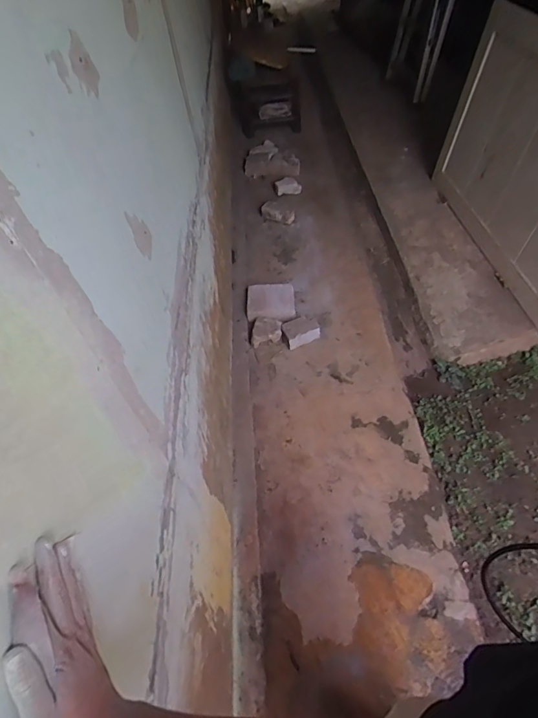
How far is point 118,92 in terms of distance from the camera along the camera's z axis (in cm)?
69.8

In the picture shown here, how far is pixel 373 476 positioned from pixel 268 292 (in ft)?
3.181

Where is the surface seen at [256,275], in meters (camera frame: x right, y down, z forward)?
(-0.069, -0.456, 2.277)

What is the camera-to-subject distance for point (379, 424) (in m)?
1.650

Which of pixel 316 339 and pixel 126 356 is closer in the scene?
pixel 126 356

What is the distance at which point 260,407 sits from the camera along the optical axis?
1735 millimetres

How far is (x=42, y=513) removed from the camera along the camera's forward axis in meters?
0.393

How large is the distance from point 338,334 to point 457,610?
1.133m

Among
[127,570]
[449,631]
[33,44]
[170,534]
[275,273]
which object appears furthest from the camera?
[275,273]

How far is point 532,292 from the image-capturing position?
6.075 ft

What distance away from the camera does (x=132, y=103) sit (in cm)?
77.0

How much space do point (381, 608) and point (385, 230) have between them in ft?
6.305

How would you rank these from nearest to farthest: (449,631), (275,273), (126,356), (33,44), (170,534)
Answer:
(33,44) < (126,356) < (170,534) < (449,631) < (275,273)

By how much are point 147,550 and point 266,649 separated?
0.824m

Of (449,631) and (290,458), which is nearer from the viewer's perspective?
(449,631)

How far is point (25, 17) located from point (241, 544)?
4.546 feet

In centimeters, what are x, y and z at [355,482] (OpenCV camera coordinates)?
(31.1, 44.3, 149.6)

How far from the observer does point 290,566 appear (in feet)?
4.473

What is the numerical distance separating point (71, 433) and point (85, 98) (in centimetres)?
45.2

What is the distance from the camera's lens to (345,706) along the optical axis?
1.132 meters

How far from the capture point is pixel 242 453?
160.2 centimetres

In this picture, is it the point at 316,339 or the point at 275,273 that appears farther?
the point at 275,273

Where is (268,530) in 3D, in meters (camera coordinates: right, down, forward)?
(-0.003, 0.584, 1.428)
